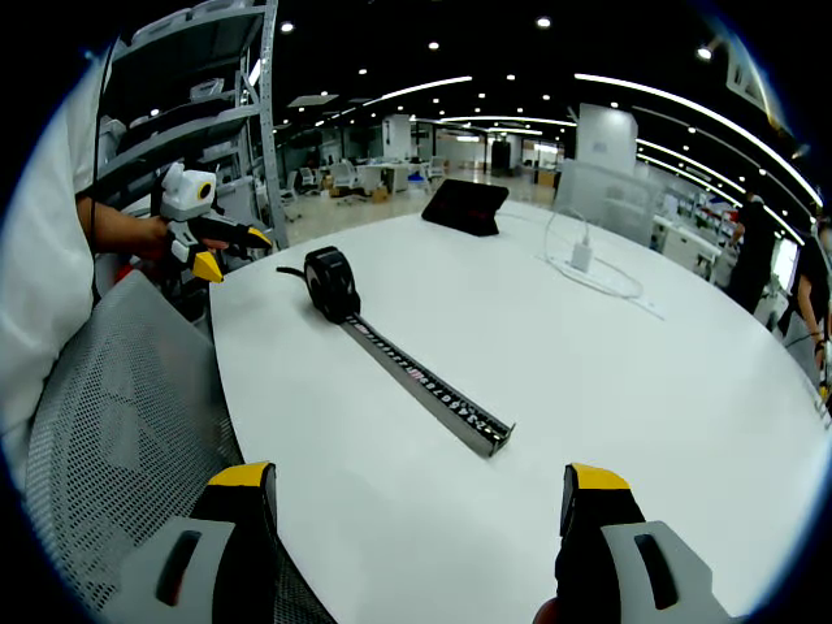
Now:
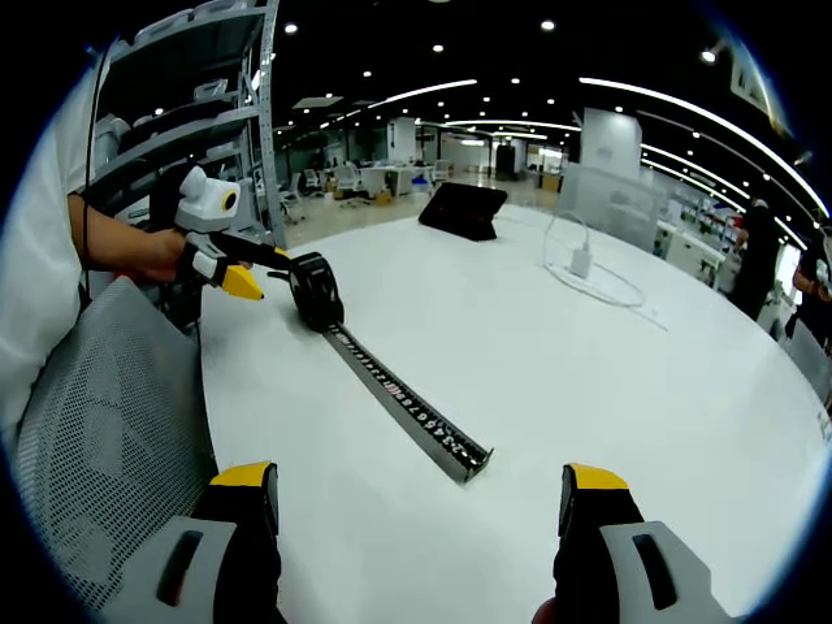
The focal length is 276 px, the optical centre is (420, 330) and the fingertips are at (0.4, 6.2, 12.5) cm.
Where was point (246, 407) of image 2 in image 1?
[269, 397]
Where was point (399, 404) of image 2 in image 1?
[423, 388]
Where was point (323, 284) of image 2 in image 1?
[341, 276]
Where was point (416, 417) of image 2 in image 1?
[440, 399]
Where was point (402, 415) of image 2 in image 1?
[425, 397]
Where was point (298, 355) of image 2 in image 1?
[315, 347]
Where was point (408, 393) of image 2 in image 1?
[431, 377]
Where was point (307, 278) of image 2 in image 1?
[326, 271]
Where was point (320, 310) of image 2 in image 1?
[337, 302]
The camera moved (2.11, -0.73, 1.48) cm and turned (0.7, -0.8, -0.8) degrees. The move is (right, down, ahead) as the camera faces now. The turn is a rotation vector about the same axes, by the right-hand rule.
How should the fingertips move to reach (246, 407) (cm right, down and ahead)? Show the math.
In image 1: (269, 397)
Lens distortion: too large to triangulate
Depth: about 21.0 cm
Right of the camera: about -16.0 cm
Down from the camera: about 7.1 cm
Offset = (right, down, depth) - fingertips = (-16.0, 7.1, 21.0) - (0.4, 6.2, 12.5) = (-16.4, 0.9, 8.5) cm
Would the fingertips close on that exact spot? no
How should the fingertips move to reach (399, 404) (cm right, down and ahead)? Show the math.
In image 1: (423, 388)
Lens distortion: small
Without the rotation = (423, 388) rotated by (-0.7, 0.8, 0.8) degrees = (426, 392)
Shift in x = 426 - 399 = 27 px
Pixels from centre = 426 - 420 = 6 px
Depth = (focal length * move right - pixels from centre * move ahead) / shift = (276 * 2.11 - 6 * 1.48) / 27 = (582.36 - 8.88) / 27 = 573.48 / 27 = 21.2 cm
Right of the camera: about -1.6 cm
Down from the camera: about 5.9 cm
Offset = (right, down, depth) - fingertips = (-1.6, 5.9, 21.2) - (0.4, 6.2, 12.5) = (-2.0, -0.3, 8.7) cm
Would the fingertips close on that exact spot? no
